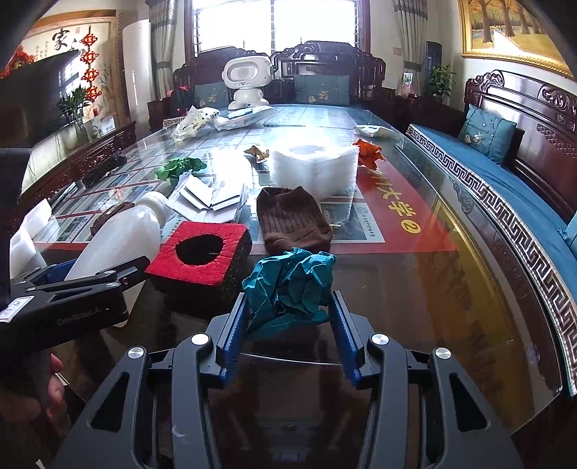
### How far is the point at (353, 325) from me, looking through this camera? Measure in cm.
8.6 centimetres

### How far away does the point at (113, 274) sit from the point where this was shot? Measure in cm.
9.8 centimetres

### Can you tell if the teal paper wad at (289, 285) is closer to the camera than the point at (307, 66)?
yes

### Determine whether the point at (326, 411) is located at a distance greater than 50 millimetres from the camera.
yes

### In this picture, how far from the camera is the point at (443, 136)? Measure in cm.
106.4 centimetres

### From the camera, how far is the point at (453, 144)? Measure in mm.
950 millimetres

